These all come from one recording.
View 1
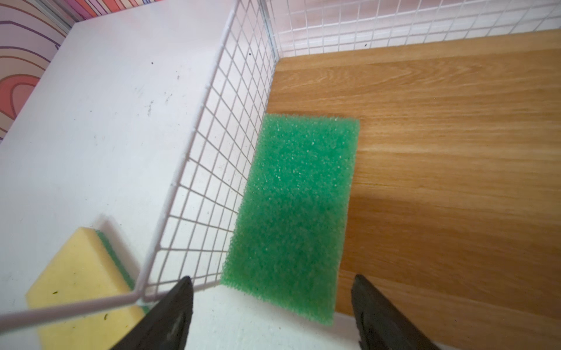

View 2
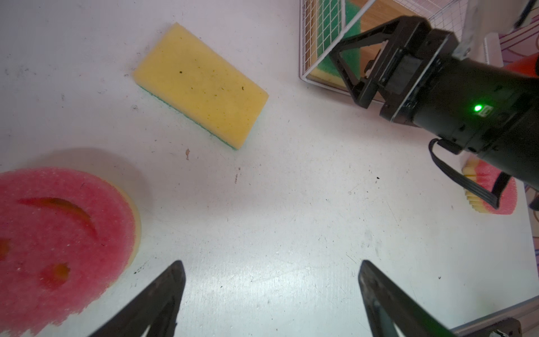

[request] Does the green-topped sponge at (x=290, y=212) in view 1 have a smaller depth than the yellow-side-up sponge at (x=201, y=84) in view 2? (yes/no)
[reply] yes
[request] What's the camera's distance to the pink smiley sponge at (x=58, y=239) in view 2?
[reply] 5.0 inches
